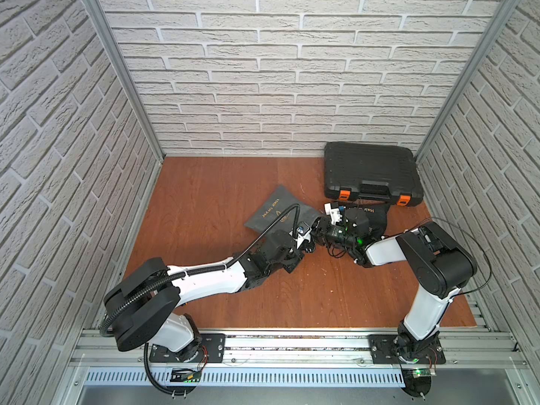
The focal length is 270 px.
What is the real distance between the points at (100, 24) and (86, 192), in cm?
50.3
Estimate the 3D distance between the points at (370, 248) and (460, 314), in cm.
40.6
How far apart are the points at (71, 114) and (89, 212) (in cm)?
28.0
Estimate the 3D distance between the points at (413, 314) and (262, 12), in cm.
91.0
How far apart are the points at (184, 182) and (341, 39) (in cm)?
79.6
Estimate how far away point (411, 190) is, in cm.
101.7
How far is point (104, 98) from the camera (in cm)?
86.0
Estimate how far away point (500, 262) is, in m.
0.81
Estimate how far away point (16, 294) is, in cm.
57.5
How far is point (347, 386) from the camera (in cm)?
70.3
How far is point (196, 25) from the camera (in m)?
0.84
